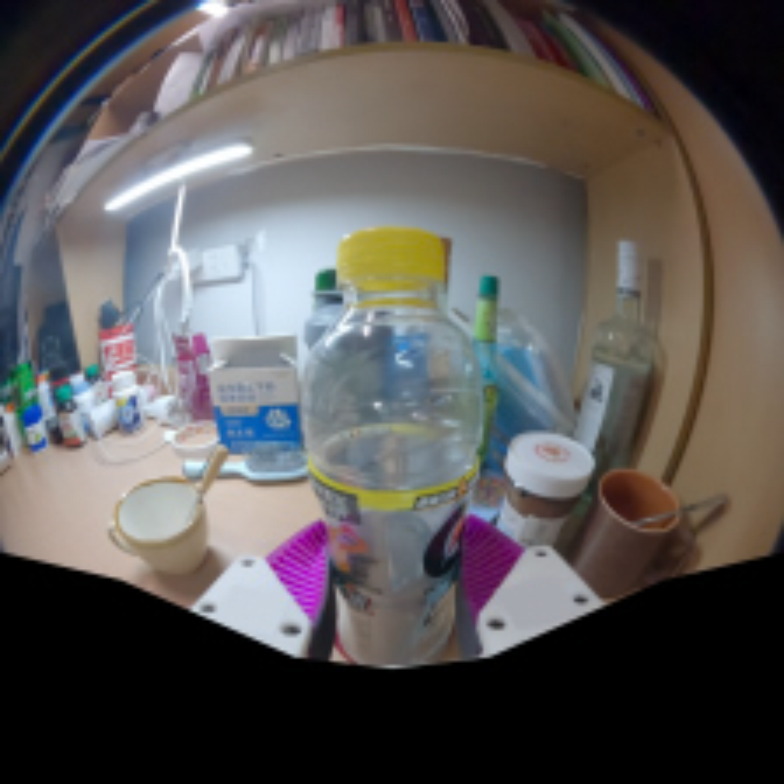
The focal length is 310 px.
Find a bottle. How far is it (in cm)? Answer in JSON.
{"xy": [390, 439], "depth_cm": 7.8}
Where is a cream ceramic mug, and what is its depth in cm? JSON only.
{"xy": [159, 526], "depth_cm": 20.4}
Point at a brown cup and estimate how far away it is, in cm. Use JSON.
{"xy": [631, 533], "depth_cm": 16.3}
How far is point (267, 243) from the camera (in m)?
0.544
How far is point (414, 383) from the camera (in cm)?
7.7
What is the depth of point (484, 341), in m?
0.338
